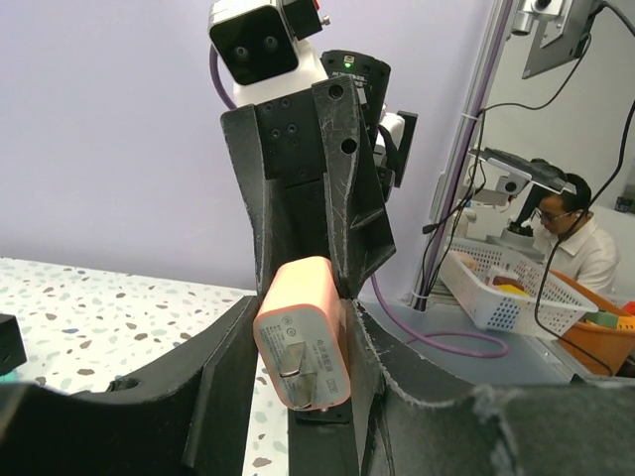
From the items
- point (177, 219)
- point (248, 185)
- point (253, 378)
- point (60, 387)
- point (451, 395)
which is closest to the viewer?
point (451, 395)

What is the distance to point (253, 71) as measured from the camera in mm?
221

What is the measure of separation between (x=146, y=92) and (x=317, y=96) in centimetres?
62.8

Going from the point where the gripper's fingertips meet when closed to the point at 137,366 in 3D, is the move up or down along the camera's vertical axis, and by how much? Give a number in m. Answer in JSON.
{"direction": "down", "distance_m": 0.150}

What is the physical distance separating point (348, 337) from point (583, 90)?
8.471 feet

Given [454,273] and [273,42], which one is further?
[454,273]

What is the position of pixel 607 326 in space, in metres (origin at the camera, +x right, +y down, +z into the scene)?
(0.660, 0.199, 0.889)

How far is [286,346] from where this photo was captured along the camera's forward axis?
131mm

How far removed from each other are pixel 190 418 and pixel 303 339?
0.068 meters

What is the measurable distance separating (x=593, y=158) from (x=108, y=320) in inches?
102.26

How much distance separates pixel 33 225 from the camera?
29.78 inches

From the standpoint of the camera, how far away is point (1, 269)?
27.21 inches

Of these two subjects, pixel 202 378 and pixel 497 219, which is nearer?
pixel 202 378

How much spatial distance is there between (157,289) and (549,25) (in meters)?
0.903

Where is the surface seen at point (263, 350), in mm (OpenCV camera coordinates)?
(-20, 37, 131)

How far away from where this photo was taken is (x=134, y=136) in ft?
2.376

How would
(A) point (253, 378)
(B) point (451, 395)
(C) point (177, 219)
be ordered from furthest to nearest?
1. (C) point (177, 219)
2. (A) point (253, 378)
3. (B) point (451, 395)

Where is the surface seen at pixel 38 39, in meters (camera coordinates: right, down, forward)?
(-0.491, -0.348, 0.659)

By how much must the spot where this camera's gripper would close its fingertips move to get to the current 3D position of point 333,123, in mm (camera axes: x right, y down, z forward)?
(13, -84, 48)

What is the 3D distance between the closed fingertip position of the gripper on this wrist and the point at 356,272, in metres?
0.037

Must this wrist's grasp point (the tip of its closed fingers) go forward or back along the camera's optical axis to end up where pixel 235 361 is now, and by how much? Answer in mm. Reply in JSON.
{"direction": "back", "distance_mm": 51}

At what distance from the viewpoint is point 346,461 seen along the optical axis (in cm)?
44.4

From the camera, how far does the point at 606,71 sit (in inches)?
81.69

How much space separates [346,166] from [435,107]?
62.8cm

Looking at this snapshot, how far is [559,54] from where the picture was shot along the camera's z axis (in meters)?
0.690

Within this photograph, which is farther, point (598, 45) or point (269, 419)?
point (598, 45)

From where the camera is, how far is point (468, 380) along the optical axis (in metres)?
0.649
